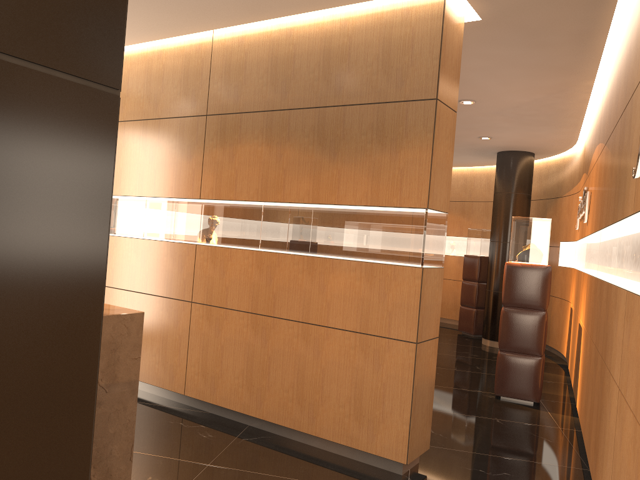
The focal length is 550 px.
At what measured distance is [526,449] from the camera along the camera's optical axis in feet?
14.9

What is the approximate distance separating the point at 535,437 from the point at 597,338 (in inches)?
48.0

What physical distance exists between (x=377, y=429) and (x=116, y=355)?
6.57 feet

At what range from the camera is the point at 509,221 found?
926cm

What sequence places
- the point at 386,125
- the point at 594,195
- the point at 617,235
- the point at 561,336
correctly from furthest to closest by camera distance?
the point at 561,336 → the point at 594,195 → the point at 386,125 → the point at 617,235

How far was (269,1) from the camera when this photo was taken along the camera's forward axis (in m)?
4.11

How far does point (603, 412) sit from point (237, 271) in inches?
112

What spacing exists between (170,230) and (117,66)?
14.2 feet

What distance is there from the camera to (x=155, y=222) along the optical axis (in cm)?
523

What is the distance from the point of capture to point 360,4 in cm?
411

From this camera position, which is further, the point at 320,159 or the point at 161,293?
the point at 161,293

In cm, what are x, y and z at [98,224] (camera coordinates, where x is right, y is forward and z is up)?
(-37, 91, 3)

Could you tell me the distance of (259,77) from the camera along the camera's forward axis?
4607 mm

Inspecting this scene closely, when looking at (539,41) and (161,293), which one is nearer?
(539,41)

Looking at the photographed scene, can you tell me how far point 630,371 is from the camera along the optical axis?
2583 mm

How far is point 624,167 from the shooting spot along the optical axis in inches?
134

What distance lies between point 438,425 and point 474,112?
3.89 m

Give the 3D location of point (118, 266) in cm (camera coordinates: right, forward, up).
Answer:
(-200, 549, -26)

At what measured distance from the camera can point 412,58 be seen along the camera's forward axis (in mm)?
3864

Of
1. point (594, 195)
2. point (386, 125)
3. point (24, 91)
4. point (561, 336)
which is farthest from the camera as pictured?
point (561, 336)

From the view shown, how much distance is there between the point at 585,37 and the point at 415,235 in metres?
2.14

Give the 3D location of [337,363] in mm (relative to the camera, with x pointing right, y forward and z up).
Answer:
(127, 4093, -912)
